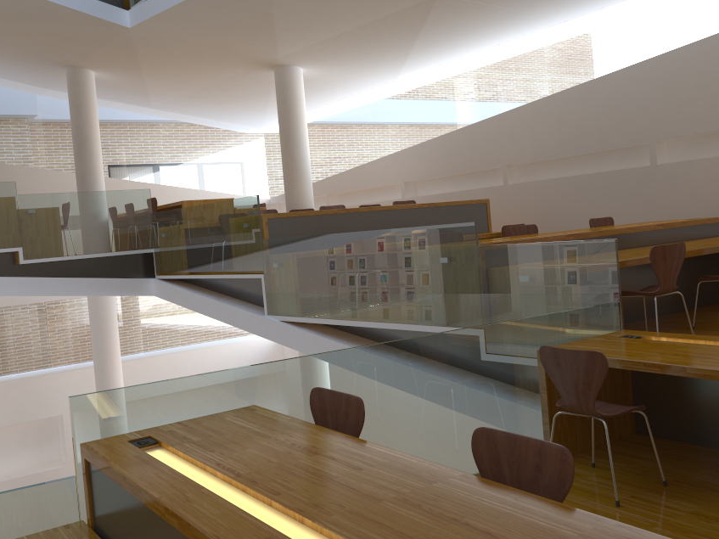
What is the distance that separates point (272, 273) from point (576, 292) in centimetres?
347

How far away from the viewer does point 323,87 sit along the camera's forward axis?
12214 millimetres

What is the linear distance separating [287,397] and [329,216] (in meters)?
4.74

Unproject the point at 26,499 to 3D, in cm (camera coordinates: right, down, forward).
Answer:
(-128, 89, 288)

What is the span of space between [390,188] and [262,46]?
3538mm

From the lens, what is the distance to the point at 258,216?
24.8 feet

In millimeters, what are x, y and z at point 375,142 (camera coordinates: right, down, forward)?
(269, -2136, 12590)

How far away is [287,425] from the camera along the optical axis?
2913 mm

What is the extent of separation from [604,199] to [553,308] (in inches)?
175

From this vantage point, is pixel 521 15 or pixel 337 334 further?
pixel 521 15

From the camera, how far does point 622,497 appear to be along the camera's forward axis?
11.6 feet

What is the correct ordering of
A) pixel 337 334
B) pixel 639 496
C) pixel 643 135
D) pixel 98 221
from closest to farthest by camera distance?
1. pixel 639 496
2. pixel 337 334
3. pixel 643 135
4. pixel 98 221

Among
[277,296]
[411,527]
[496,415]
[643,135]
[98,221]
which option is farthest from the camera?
[98,221]

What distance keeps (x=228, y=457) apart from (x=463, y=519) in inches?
38.4

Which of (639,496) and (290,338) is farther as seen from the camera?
(290,338)

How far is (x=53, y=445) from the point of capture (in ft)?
44.1

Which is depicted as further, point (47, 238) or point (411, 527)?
point (47, 238)

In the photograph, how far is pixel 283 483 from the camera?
2243mm

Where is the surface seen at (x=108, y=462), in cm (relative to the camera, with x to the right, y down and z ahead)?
(-87, 67, 260)

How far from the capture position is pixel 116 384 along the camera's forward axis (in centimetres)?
1184

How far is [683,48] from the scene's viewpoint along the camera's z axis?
7.94 m

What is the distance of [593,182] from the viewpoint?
9018 millimetres

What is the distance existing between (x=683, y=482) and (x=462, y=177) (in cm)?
783
